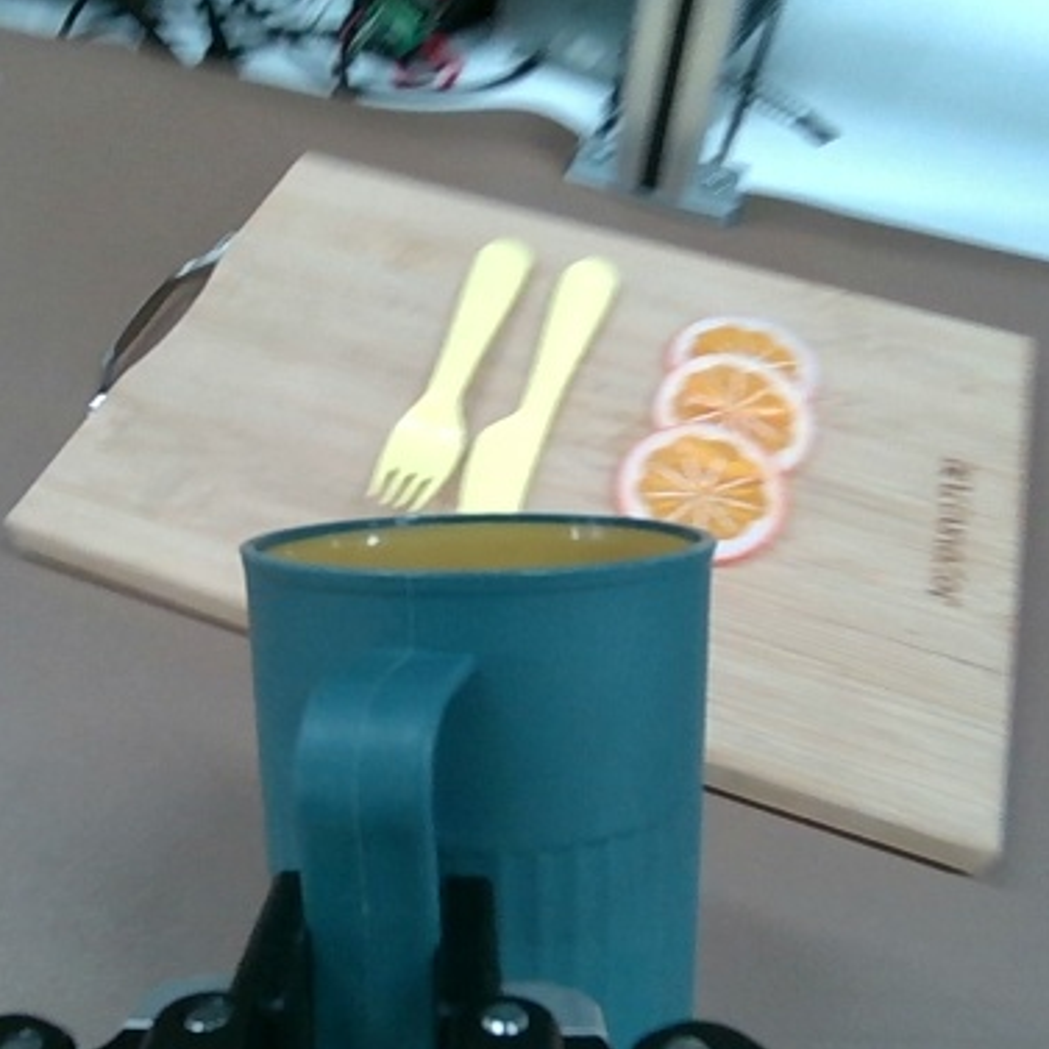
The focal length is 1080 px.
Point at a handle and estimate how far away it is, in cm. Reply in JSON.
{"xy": [368, 735], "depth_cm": 13.3}
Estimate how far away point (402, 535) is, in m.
0.200
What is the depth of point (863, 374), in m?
0.423
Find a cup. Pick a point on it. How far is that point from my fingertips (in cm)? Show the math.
Where the fingertips would meet: at (380, 982), depth ~ 16.4 cm
Cup: at (479, 685), depth ~ 15.2 cm
Ahead = object depth - fingertip depth = 15.2 - 16.4 = -1.2 cm
Right of the fingertips ~ 1.5 cm
Down from the fingertips ~ -4.7 cm
Distance = sqrt(ahead**2 + right**2 + down**2) = sqrt((-1.2)**2 + 1.5**2 + (-4.7)**2) = 5.1 cm
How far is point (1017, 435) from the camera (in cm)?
40.7
